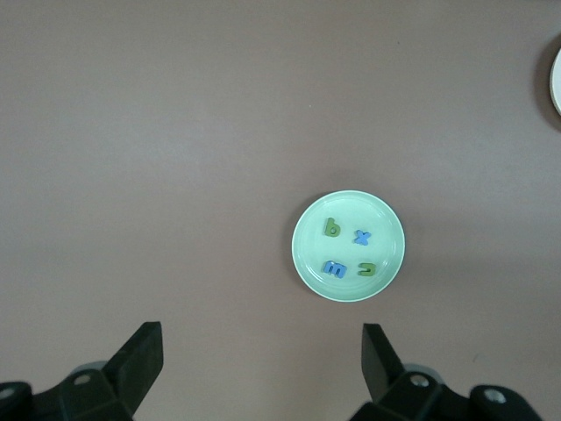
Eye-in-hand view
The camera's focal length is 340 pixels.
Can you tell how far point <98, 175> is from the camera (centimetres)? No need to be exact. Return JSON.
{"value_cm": 61}
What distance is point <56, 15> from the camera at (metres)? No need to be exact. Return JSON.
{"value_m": 0.58}
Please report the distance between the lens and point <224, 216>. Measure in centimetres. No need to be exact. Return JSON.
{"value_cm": 62}
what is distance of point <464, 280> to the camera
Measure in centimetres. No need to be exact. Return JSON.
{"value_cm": 63}
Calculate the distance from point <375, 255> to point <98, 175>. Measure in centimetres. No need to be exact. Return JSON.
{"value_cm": 52}
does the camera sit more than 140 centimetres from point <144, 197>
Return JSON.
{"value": false}
